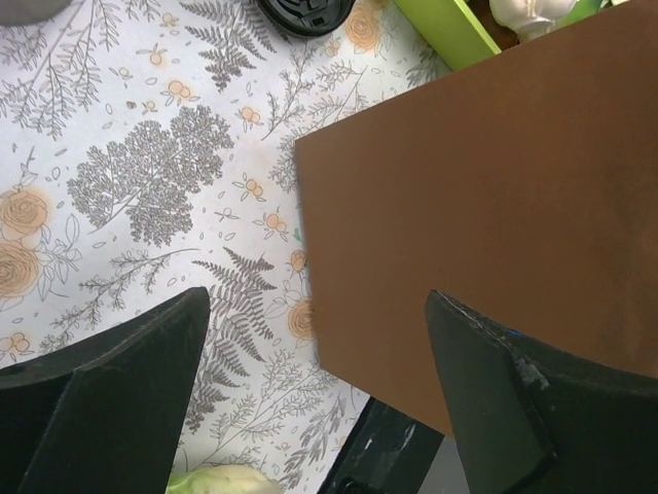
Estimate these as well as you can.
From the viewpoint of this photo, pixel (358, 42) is 39 cm away.
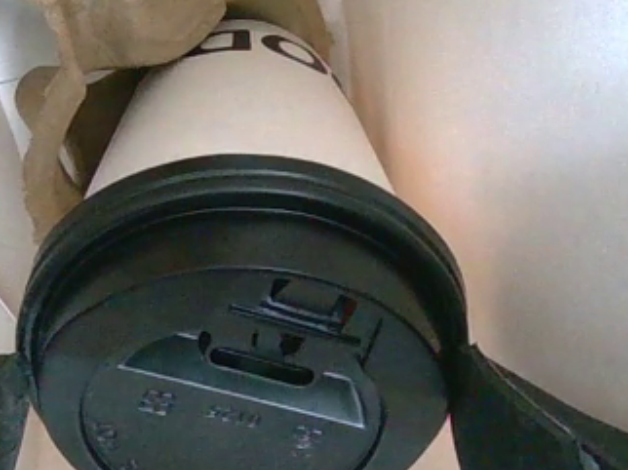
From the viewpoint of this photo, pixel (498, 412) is 12 cm away.
